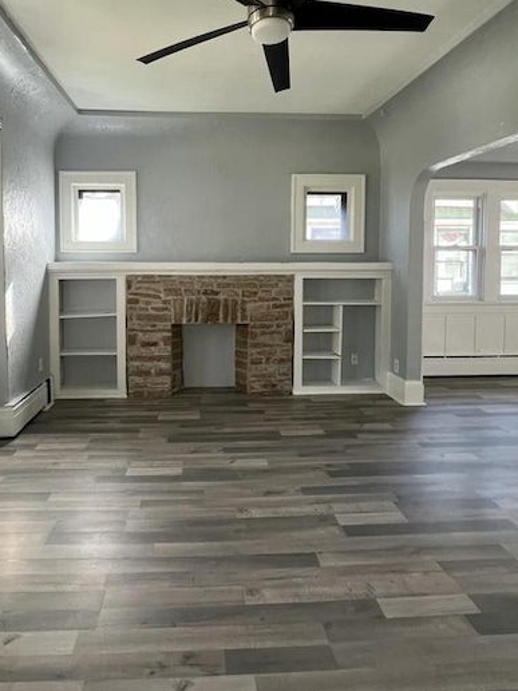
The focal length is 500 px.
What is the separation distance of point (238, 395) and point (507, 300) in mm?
3641

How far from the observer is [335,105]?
15.3ft

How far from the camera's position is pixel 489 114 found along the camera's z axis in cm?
339

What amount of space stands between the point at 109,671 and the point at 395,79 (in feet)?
14.0

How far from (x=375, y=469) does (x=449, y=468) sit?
0.51 metres

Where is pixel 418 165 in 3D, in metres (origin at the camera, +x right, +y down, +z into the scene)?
(1.44, -1.67, 4.52)

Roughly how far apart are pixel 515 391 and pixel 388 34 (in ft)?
13.6

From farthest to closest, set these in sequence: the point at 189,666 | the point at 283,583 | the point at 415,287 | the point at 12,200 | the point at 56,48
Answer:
1. the point at 415,287
2. the point at 12,200
3. the point at 56,48
4. the point at 283,583
5. the point at 189,666

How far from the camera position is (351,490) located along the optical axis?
3.27 metres

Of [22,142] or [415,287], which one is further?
[415,287]

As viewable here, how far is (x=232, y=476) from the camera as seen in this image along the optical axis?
3426 mm

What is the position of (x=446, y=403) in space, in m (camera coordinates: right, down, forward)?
(1.83, 0.53, 5.25)

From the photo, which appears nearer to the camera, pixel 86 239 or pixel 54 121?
pixel 54 121

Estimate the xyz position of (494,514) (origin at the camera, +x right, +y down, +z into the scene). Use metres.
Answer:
(1.29, 0.91, 3.04)

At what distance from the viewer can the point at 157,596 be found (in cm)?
222

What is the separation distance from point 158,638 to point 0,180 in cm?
327

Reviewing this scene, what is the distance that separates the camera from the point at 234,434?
13.8ft

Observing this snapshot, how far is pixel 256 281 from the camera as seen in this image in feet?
16.9

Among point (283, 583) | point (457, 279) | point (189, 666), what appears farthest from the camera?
point (457, 279)

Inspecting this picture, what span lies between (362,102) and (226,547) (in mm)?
4026

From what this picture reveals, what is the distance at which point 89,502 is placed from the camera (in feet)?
9.78

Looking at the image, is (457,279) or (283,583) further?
(457,279)

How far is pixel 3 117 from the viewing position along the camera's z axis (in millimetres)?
3503
